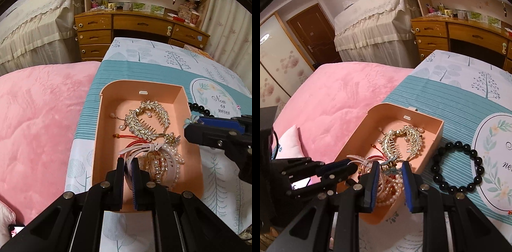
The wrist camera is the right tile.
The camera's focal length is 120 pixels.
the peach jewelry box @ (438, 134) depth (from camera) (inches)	6.0
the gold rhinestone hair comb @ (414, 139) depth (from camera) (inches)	7.7
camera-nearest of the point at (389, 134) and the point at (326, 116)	point at (389, 134)
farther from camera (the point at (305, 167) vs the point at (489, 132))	point at (489, 132)
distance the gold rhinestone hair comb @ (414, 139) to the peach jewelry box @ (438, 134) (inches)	2.0
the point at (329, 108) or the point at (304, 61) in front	point at (329, 108)
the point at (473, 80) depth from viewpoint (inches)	9.2
